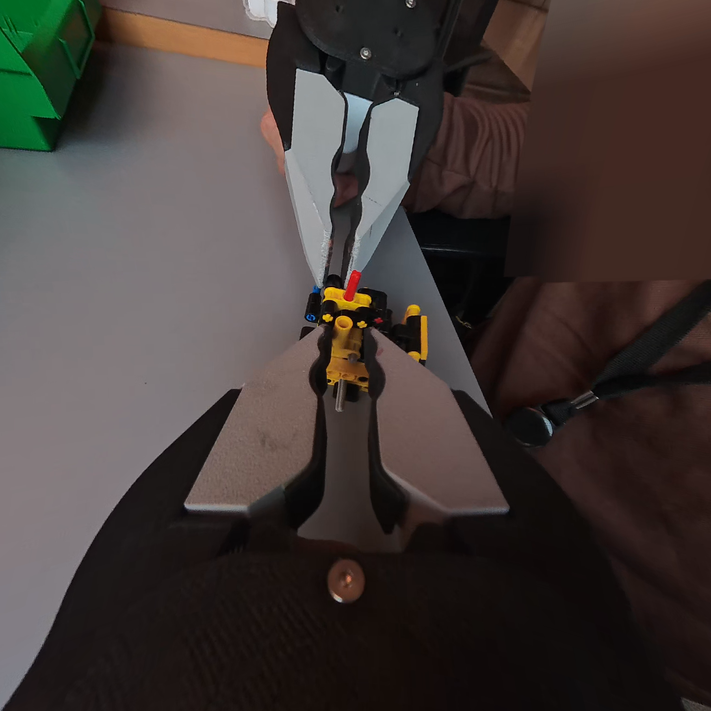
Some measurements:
| nearer to lens (the point at [5, 518] / the point at [700, 643]) | point at [5, 518] |
| larger camera distance the point at [665, 499] or the point at [110, 129] | point at [110, 129] |
| how much farther the point at [93, 164] is than the point at [88, 356] (cm) | 7.1 |
